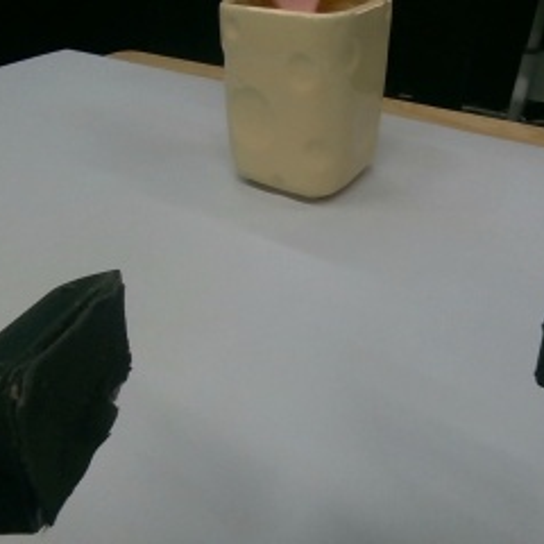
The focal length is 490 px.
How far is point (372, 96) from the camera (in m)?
0.31
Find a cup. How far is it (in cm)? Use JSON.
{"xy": [304, 60], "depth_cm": 26.1}
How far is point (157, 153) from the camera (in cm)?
38.1
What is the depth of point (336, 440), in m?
0.18
